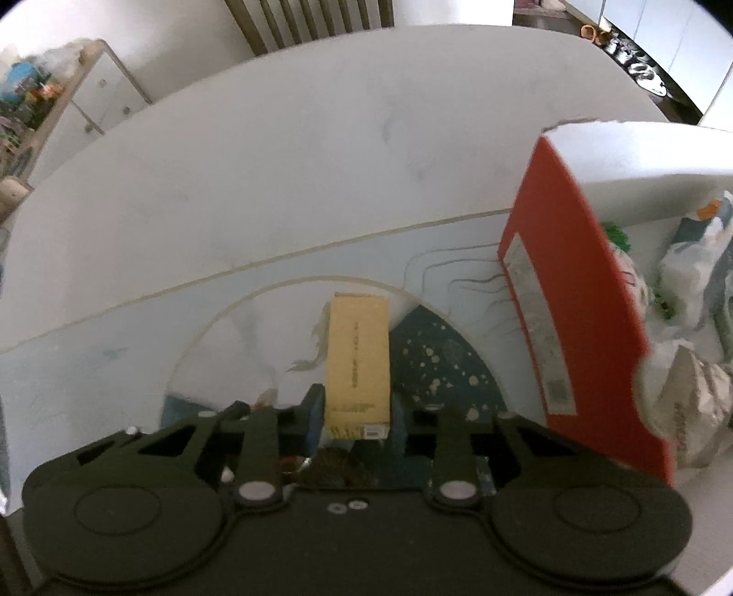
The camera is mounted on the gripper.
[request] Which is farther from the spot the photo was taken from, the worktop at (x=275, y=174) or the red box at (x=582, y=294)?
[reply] worktop
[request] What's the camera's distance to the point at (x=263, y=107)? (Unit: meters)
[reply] 0.278
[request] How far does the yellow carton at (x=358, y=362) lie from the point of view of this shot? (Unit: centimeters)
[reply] 14.7
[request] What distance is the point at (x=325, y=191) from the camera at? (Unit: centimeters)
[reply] 23.7
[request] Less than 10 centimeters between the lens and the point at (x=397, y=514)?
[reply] Yes
